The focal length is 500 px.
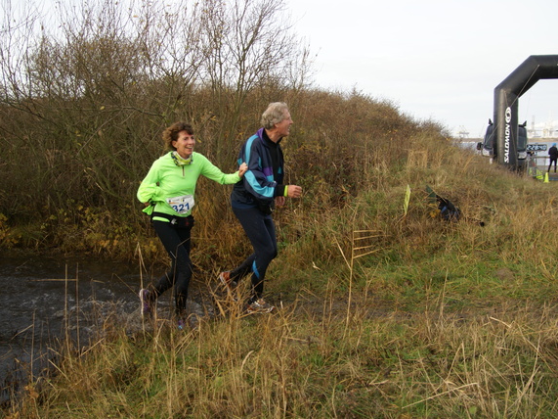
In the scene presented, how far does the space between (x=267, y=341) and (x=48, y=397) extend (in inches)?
62.6

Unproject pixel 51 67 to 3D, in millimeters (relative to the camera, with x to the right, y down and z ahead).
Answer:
(-3939, -2460, 8699)

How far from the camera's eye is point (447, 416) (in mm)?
2804

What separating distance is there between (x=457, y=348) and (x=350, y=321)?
97 cm

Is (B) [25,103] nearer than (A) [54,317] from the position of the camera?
No

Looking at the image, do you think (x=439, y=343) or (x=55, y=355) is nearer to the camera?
(x=439, y=343)

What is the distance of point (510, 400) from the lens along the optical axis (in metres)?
2.91

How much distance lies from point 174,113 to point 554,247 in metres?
5.89

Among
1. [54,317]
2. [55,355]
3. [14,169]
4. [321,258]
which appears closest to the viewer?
[55,355]

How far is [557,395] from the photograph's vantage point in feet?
9.92

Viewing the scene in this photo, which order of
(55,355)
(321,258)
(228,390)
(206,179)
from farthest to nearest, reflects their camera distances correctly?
(206,179) > (321,258) > (55,355) > (228,390)

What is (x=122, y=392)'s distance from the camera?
3.58 meters

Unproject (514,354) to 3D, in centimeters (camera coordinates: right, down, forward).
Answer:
(163, 100, 347)

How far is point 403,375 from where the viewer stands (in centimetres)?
319

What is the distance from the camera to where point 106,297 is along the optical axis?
20.4 ft

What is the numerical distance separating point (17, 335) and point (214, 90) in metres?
5.14

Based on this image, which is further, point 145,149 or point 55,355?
point 145,149

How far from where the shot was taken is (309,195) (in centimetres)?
855

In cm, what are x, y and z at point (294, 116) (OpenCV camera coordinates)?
(31, -186, 1009)

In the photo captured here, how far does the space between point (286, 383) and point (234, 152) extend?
6.08m

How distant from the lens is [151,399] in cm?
331

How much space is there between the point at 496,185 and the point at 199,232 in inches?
239

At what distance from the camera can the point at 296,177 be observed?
30.2 feet
